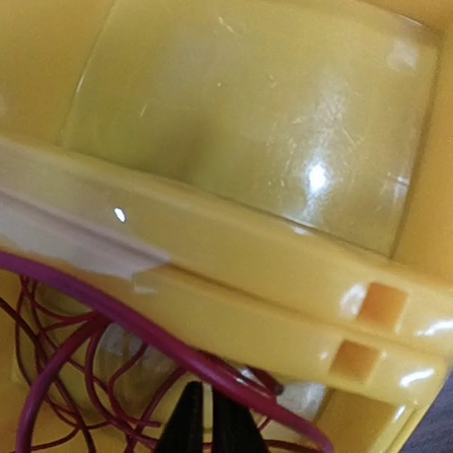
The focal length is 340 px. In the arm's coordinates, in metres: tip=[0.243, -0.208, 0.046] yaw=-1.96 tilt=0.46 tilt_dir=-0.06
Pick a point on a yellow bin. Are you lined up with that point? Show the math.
Yellow bin: at (268, 153)
Spot straight below the gripper: (225, 355)
Error right in the image ≈ 0.015 m
Error up in the image ≈ 0.077 m
Image right, in the arm's axes = (cos(yaw), sin(yaw)) = (cos(-1.96), sin(-1.96)) = (-0.379, -0.925)
Image up, in the arm's axes = (-sin(yaw), cos(yaw)) = (0.925, -0.379)
Move = error right × image right + error up × image up = 0.015 × (-0.379, -0.925) + 0.077 × (0.925, -0.379) = (0.066, -0.043) m
Goal = tip + move = (0.243, -0.208) + (0.066, -0.043) = (0.309, -0.251) m
Distance to move = √(0.066² + (-0.043)²) = 0.079 m
Lined up (within 0.02 m)? 0.079 ≥ 0.02, so no
